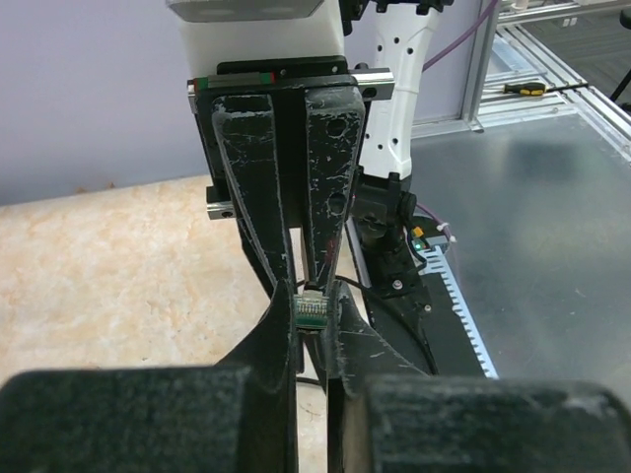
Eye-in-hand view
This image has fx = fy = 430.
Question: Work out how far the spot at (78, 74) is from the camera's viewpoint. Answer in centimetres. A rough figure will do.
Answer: 72cm.

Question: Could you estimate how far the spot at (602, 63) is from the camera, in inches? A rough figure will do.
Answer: 93in.

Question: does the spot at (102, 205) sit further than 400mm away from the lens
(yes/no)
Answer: Yes.

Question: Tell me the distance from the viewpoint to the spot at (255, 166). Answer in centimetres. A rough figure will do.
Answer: 16cm.

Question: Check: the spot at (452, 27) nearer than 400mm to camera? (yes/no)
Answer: No.

